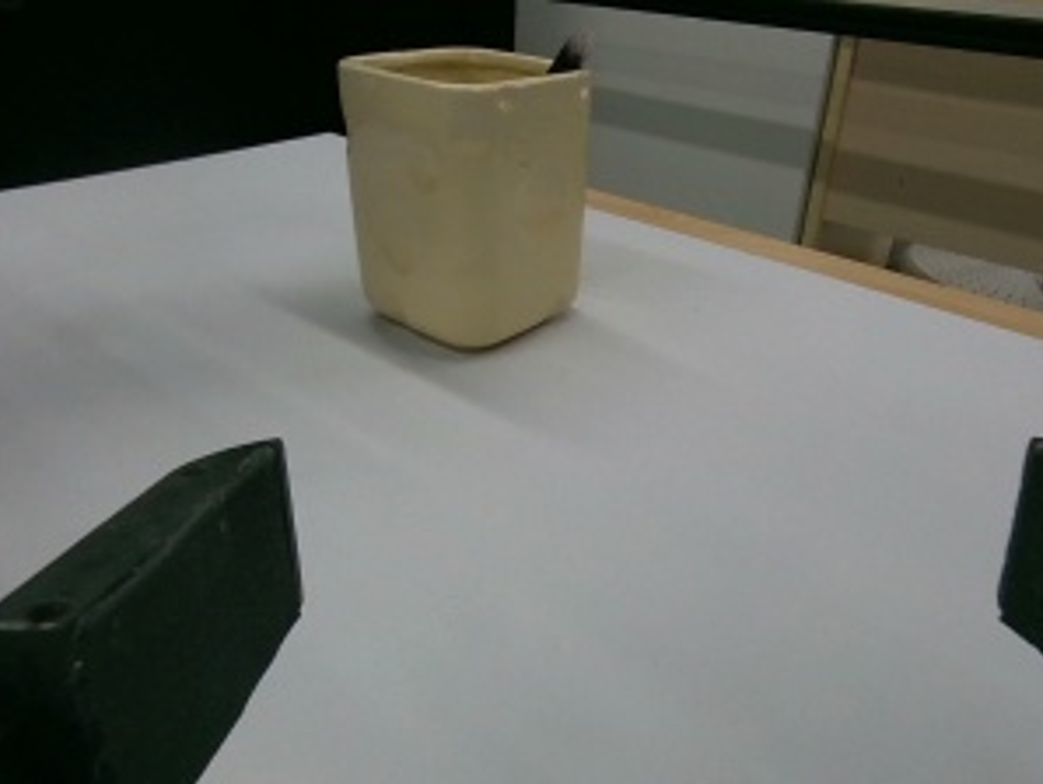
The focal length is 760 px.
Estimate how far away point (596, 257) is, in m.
0.436
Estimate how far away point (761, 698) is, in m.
0.187
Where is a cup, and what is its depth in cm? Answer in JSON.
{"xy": [467, 124], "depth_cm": 27.2}
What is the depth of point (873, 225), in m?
1.455
